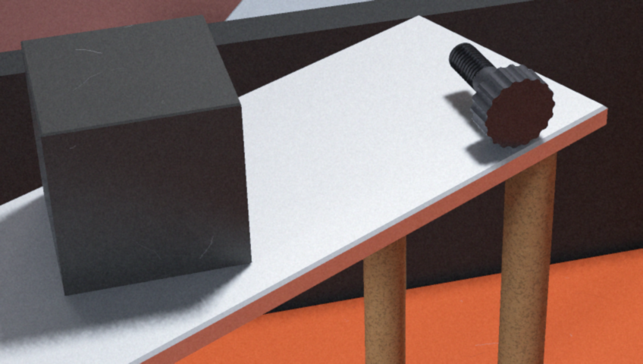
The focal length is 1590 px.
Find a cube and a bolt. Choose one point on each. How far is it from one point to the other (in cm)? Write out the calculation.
Cube: at (139, 153), depth ≈ 41.1 cm
Bolt: at (504, 97), depth ≈ 47.3 cm
Difference in the image plane ≈ 10.3 cm
Depth difference = 47.3 - 41.1 = 6.2 cm
Total distance = √(difference in the image plane² + depth difference²) = √(10.3² + 6.2²) = 12.0 cm
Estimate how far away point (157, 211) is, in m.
0.422
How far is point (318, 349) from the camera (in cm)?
72.0
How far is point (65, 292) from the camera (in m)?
0.429
